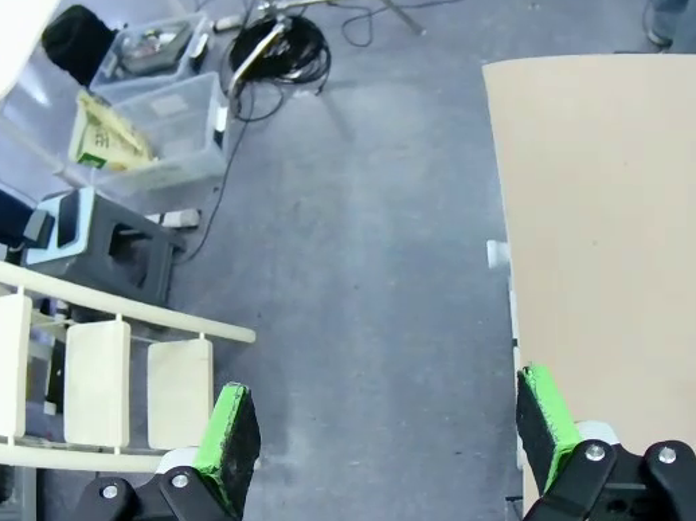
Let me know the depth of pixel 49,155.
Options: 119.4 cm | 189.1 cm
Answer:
119.4 cm
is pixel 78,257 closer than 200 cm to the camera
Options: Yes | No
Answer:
Yes
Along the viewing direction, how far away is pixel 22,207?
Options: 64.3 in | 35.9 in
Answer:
64.3 in
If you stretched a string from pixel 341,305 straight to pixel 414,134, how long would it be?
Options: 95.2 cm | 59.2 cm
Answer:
59.2 cm
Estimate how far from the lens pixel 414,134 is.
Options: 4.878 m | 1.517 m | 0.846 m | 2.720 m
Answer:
1.517 m
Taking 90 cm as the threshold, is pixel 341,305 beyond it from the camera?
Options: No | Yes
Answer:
Yes
